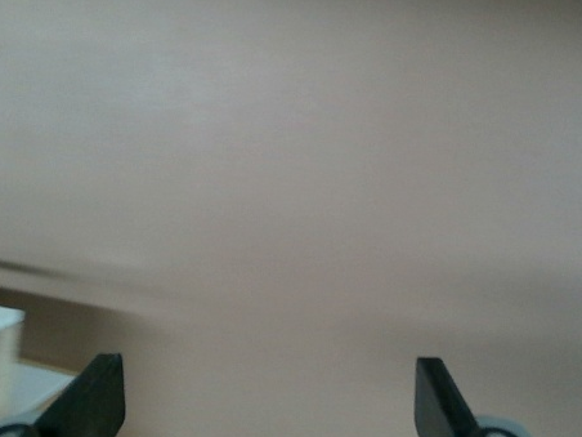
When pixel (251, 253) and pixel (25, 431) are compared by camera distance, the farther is pixel (251, 253).
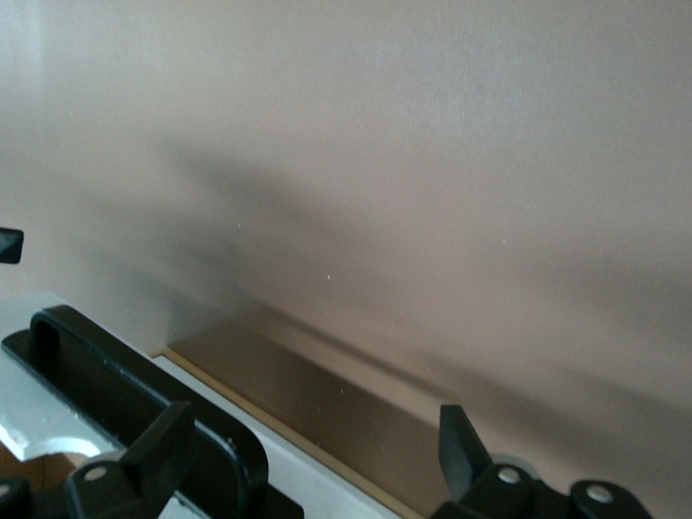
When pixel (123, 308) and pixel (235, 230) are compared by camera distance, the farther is pixel (123, 308).
